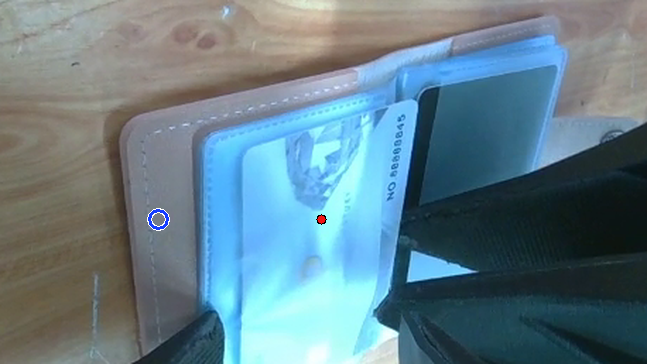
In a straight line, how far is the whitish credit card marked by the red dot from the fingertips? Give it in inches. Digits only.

1.0

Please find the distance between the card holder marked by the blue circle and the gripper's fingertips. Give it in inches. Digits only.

1.7

